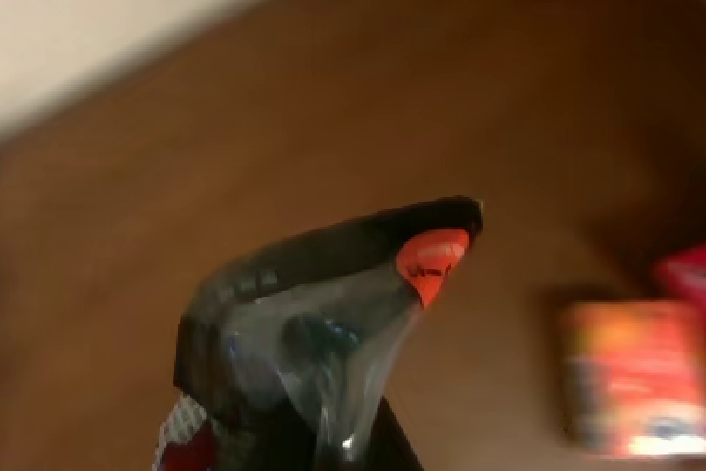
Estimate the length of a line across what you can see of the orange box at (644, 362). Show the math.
Actual size ≈ 7.7 cm
Opposite edges: (639, 301), (652, 458)
Apparent size = √((652 - 639)² + (458 - 301)²) = 158 px
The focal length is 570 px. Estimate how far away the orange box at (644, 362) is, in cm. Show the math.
Depth = focal length · actual size / apparent size = 570 · 7.7 / 158 = 27.8 cm
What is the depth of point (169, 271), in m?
0.29
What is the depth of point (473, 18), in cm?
36.0
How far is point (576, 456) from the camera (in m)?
0.28
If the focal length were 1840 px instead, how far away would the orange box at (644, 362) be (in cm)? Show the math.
Depth = focal length · actual size / apparent size = 1840 · 7.7 / 158 = 89.7 cm
